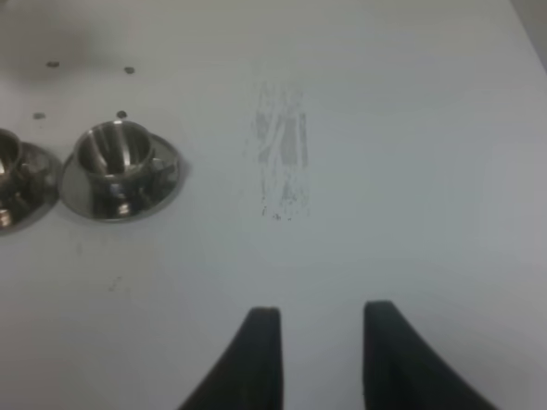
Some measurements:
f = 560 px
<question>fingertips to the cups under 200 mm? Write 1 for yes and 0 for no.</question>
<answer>0</answer>
